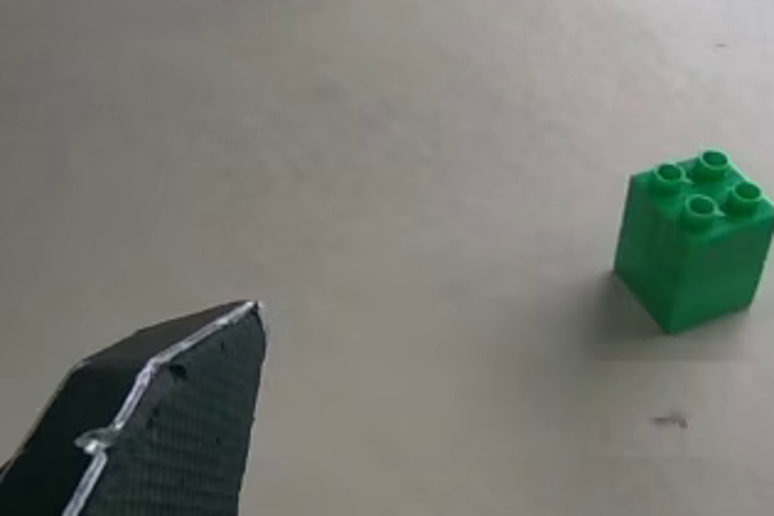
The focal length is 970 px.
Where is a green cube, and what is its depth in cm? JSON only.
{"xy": [699, 227], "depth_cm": 25.4}
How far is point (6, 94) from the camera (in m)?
0.335
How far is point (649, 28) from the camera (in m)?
0.393
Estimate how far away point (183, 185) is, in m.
0.306
